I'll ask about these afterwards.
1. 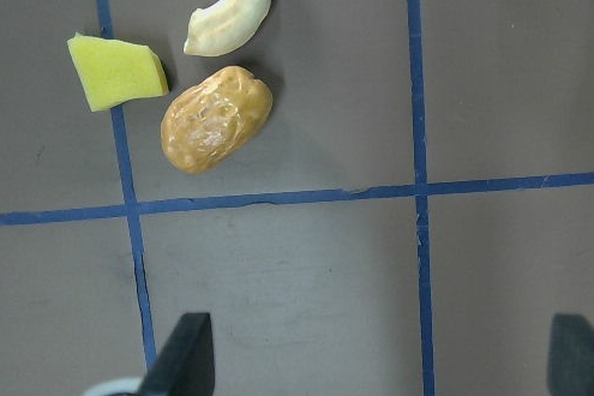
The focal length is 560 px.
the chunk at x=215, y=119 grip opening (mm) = 54
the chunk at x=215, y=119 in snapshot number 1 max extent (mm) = 91
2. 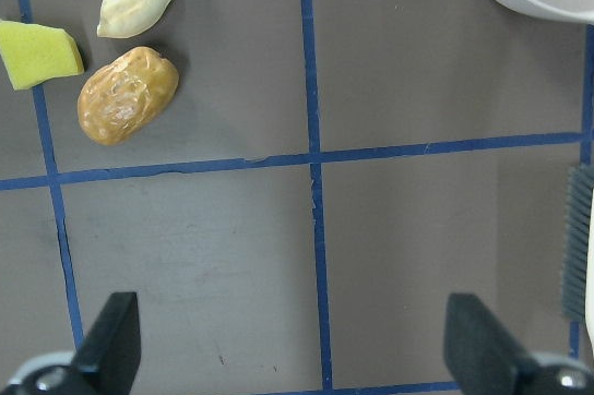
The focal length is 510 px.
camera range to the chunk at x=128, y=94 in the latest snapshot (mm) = 398
